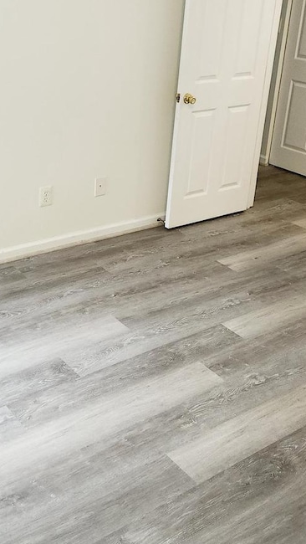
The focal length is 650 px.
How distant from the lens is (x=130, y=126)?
12.9ft

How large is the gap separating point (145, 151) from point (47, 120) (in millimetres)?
795

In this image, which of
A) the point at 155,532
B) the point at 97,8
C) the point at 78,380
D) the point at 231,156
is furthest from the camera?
the point at 231,156

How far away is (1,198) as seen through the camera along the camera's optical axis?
3545 mm

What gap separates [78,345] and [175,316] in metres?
0.56

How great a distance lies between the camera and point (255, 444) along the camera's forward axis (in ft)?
8.36

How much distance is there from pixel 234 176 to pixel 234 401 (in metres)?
2.12

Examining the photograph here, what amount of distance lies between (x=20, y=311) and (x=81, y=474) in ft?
3.64

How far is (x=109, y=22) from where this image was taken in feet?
11.6

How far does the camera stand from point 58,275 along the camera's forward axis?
11.8 ft

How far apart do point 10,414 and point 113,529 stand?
0.65 metres

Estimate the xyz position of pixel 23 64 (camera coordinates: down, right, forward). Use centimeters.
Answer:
(-109, -68, 330)

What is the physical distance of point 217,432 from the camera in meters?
2.59

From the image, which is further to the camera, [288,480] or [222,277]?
[222,277]

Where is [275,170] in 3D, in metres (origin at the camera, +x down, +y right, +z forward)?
(-0.91, 1.09, 5.78)

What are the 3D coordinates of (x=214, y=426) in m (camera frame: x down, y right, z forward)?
(0.59, 0.23, 2.62)

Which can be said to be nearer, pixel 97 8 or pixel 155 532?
pixel 155 532

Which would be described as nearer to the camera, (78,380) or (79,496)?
(79,496)

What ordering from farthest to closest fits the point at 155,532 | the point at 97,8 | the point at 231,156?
the point at 231,156 → the point at 97,8 → the point at 155,532

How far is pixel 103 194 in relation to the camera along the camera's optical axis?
4.01m

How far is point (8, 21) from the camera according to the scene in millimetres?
3153

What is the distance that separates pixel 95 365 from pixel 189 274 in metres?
1.05

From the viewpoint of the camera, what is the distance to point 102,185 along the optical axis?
3977mm
